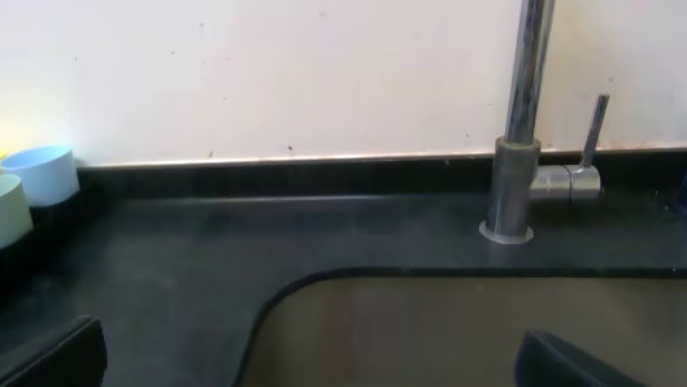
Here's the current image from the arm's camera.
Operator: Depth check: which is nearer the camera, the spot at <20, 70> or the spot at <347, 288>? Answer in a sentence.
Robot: In this photo, of the spot at <20, 70> and the spot at <347, 288>, the one closer to the camera is the spot at <347, 288>.
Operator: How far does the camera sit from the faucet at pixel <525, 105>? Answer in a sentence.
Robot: Along the camera's viewing axis, the faucet at pixel <525, 105> is 0.360 m out.
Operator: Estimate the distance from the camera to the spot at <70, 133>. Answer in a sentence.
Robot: The camera depth at the spot at <70, 133> is 0.499 m.
